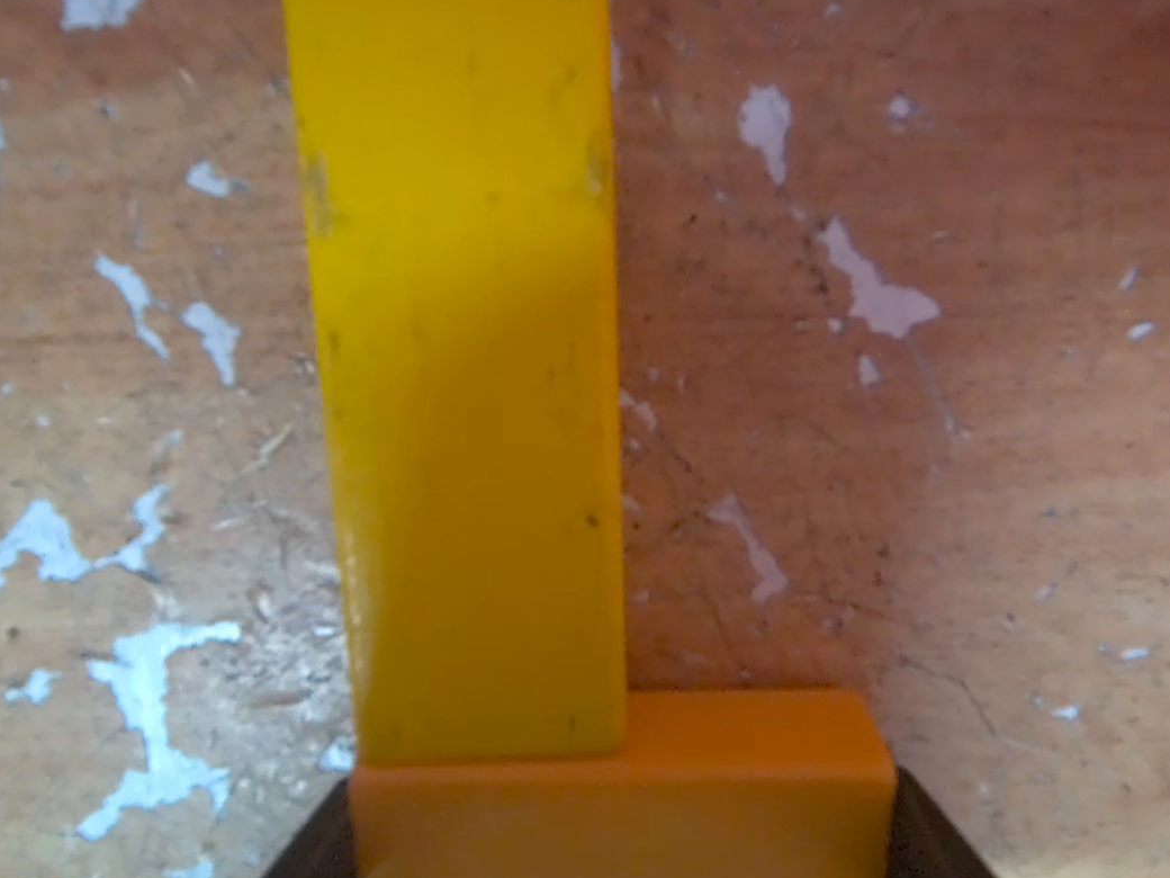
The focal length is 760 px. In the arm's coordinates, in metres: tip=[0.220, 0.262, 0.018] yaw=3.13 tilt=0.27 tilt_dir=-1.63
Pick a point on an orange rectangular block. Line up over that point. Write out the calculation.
Orange rectangular block: at (687, 860)
Where the gripper would land: (629, 815)
Offset right in the picture ~ 0.007 m
Offset up in the picture ~ 0.003 m
Picture right, in the arm's axes = (cos(yaw), sin(yaw)) = (cos(3.13), sin(3.13)) = (-1.000, 0.012)
Picture up, in the arm's axes = (-sin(yaw), cos(yaw)) = (-0.012, -1.000)
Move = offset right * picture right + offset up * picture up = 0.007 * (-1.000, 0.012) + 0.003 * (-0.012, -1.000) = (-0.007, -0.003) m
Goal = tip + move = (0.220, 0.262) + (-0.007, -0.003) = (0.213, 0.259) m
Distance to move = sqrt((-0.007)**2 + (-0.003)**2) = 0.008 m
Lined up before moving (within 0.02 m)? 0.008 < 0.02, so yes
